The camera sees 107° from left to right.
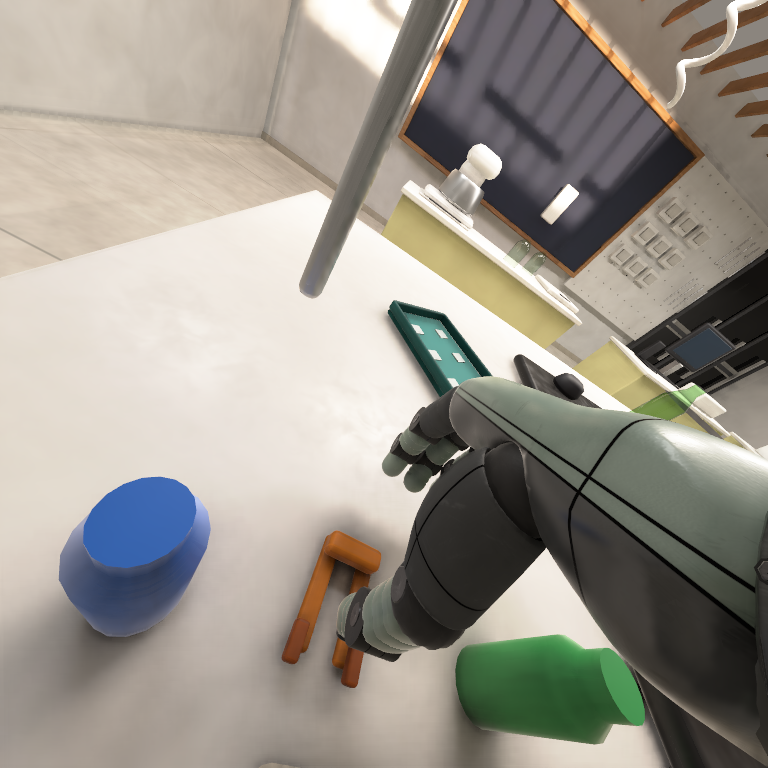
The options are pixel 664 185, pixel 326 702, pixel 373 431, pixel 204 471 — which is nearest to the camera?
pixel 326 702

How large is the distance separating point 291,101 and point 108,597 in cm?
529.8

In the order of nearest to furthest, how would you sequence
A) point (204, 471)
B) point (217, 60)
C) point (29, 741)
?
point (29, 741) < point (204, 471) < point (217, 60)

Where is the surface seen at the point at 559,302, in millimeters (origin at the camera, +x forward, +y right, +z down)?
(2240, 1390, -646)

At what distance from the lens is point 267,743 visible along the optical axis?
132 mm

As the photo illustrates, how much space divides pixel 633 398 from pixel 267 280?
10.941ft

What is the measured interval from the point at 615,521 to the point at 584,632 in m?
0.34

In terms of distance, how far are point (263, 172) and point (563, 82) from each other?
3.48 metres

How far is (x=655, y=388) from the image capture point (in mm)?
2515

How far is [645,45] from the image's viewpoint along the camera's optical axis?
9.904ft

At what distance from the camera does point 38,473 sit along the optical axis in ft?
0.49

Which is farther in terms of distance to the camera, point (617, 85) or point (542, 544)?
point (617, 85)

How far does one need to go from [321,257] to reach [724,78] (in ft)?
18.97

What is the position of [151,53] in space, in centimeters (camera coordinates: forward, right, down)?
(212.7, -174.9, -248.6)

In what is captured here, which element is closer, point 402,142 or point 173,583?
point 173,583

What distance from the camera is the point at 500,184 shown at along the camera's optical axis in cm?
377.6

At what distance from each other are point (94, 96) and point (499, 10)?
12.474 feet

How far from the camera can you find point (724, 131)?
3.32 metres

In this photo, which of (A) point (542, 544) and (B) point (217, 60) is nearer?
(A) point (542, 544)

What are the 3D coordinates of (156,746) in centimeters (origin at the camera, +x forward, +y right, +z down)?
(11.7, -9.4, 15.0)

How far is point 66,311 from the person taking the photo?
210mm

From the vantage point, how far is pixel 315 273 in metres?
0.14

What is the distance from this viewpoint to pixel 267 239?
0.44 meters
